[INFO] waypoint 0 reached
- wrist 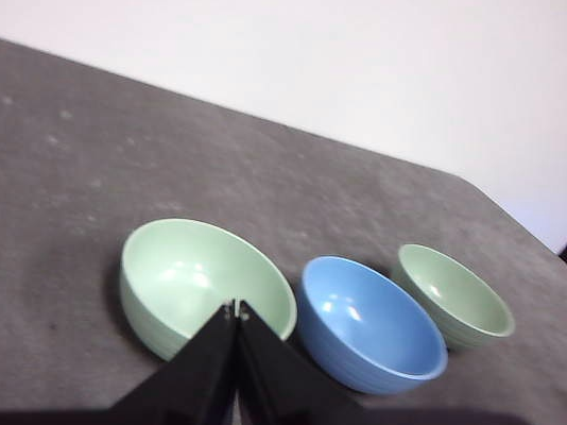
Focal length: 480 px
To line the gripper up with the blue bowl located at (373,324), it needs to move 133 millimeters to the right.
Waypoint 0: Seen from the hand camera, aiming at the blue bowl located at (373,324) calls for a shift down.
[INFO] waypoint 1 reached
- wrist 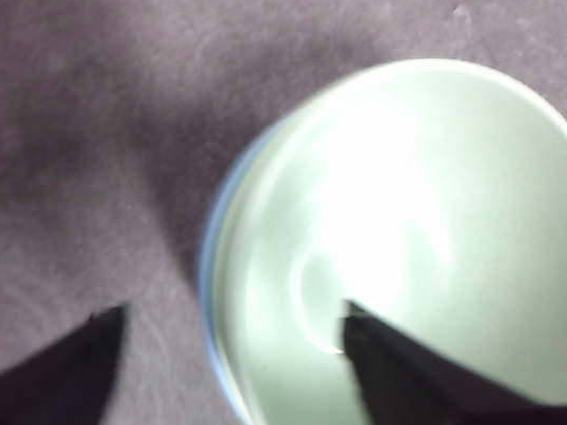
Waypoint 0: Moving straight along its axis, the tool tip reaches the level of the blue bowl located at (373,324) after 286 millimeters.
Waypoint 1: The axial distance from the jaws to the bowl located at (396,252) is 83 millimeters.
